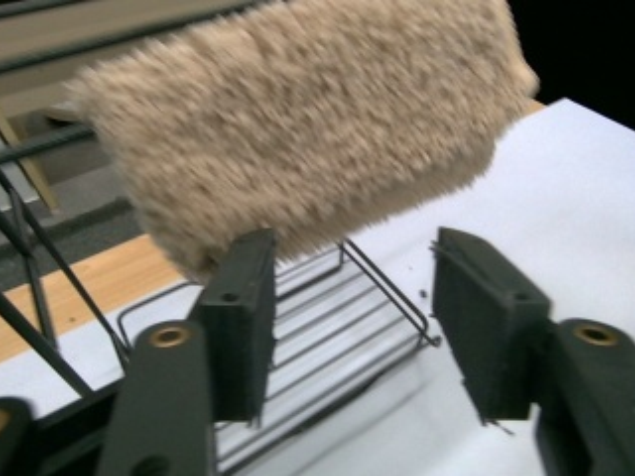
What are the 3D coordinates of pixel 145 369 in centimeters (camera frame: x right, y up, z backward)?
(-2.4, -1.9, -6.0)

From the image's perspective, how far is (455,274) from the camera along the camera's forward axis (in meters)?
0.09

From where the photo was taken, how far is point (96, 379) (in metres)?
0.33

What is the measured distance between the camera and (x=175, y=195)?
0.11 meters

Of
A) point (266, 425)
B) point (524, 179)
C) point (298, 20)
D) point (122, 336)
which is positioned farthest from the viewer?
point (524, 179)

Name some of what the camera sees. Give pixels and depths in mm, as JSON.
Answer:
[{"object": "beige towel", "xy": [308, 129], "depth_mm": 122}]

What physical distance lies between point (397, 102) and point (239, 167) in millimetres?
51

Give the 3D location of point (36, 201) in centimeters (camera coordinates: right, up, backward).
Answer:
(-86.2, 11.3, -130.2)

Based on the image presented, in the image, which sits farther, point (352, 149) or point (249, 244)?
point (352, 149)

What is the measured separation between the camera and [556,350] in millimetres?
66

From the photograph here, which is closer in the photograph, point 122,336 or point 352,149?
point 352,149

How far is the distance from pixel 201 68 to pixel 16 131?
137.9cm

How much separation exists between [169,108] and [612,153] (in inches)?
23.67

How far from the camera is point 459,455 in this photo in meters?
0.30

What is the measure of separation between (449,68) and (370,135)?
0.03 m

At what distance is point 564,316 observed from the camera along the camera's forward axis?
14.94 inches

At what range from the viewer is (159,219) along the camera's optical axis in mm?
115

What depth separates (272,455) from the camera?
299 mm
